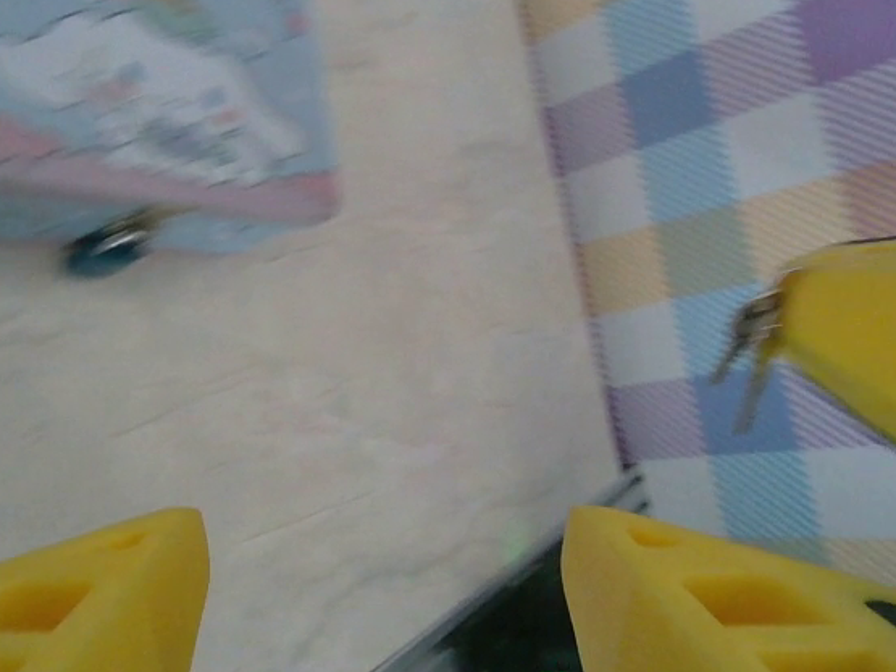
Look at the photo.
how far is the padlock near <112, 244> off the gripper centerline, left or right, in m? left by 0.105 m
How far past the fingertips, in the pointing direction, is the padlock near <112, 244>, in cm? around 16.4 cm
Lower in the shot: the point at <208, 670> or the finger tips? the point at <208, 670>
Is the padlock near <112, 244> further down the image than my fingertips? no
